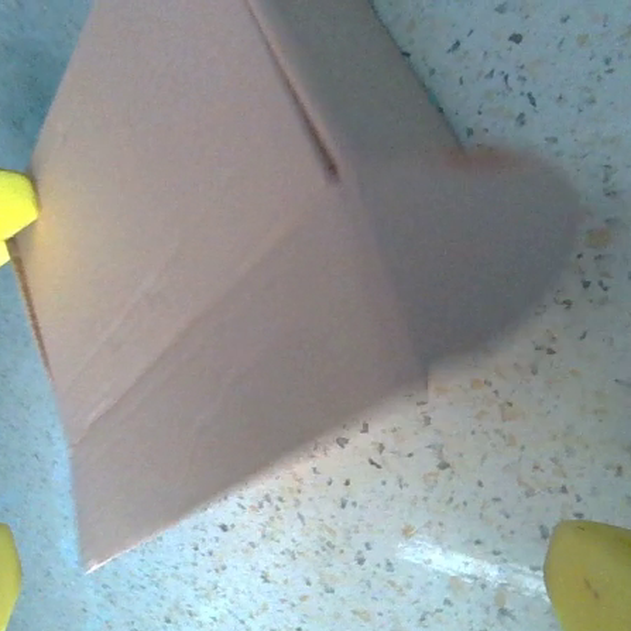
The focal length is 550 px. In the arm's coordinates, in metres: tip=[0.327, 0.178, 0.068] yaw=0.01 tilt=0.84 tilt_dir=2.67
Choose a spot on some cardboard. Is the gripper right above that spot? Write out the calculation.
Cardboard: at (267, 233)
Where the gripper would land: (452, 465)
Offset right in the image ≈ -0.018 m
Offset up in the image ≈ 0.055 m
Image right, in the arm's axes = (cos(yaw), sin(yaw)) = (cos(0.01), sin(0.01)) = (1.000, 0.010)
Image up, in the arm's axes = (-sin(yaw), cos(yaw)) = (-0.010, 1.000)
Move = offset right × image right + offset up × image up = -0.018 × (1.000, 0.010) + 0.055 × (-0.010, 1.000) = (-0.019, 0.055) m
Goal = tip + move = (0.327, 0.178) + (-0.019, 0.055) = (0.308, 0.233) m
Distance to move = √((-0.019)² + 0.055²) = 0.058 m
Lined up (within 0.02 m)? 0.058 ≥ 0.02, so no
